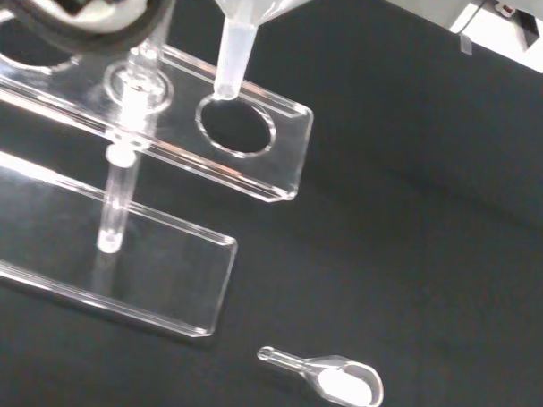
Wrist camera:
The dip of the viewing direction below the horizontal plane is 50°.
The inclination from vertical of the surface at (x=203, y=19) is 90°.
